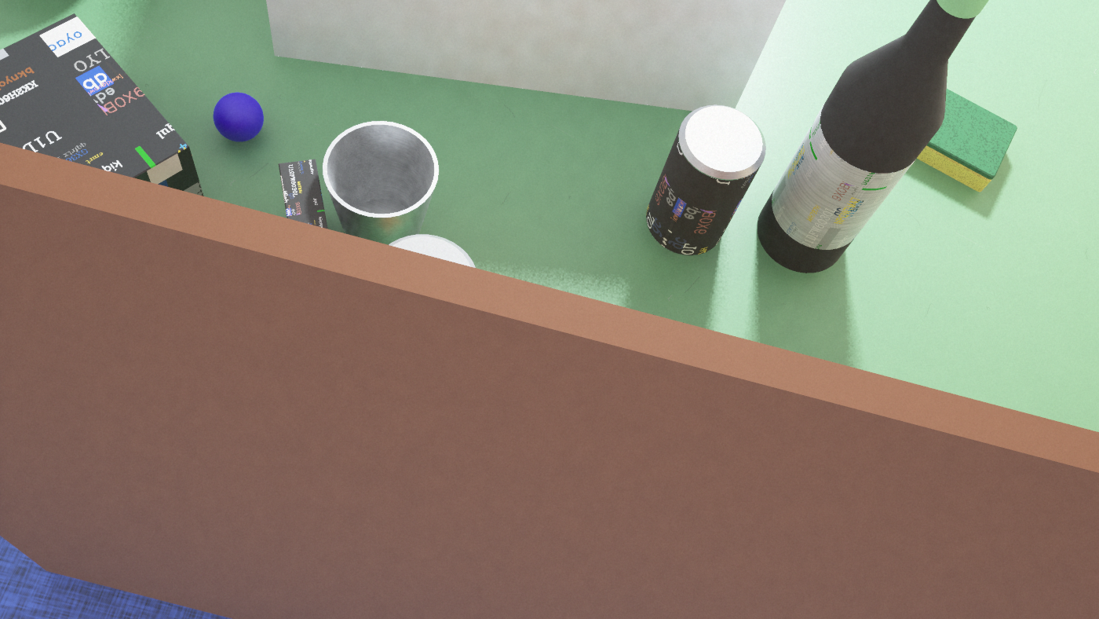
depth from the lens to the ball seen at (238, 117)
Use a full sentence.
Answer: The camera is separated from the ball seen at (238, 117) by 33.0 in.
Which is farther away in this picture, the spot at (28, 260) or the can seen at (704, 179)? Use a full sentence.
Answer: Seen from the camera, of the spot at (28, 260) and the can seen at (704, 179) the further one is the can seen at (704, 179).
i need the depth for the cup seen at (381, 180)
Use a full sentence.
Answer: The cup seen at (381, 180) has a depth from the camera of 33.1 in.
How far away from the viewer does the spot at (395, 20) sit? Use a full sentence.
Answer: From where the picture was taken, the spot at (395, 20) is about 34.0 in away.
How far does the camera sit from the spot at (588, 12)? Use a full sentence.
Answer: The camera is separated from the spot at (588, 12) by 33.1 in.
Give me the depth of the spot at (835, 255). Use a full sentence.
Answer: The camera sees the spot at (835, 255) at a depth of 34.2 in.
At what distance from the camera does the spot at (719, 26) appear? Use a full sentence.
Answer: The range from the camera to the spot at (719, 26) is 33.3 in.
